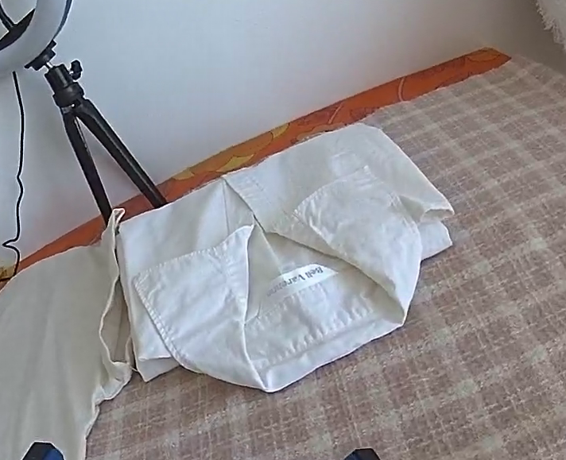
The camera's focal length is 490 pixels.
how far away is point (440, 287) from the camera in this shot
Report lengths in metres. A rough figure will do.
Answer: 0.31 m
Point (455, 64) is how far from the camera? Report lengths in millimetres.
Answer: 582 mm
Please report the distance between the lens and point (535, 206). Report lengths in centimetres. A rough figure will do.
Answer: 33 cm
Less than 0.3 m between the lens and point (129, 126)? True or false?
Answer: false
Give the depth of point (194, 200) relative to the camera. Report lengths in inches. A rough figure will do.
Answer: 17 in
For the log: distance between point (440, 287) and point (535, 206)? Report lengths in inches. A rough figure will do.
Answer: 4 in
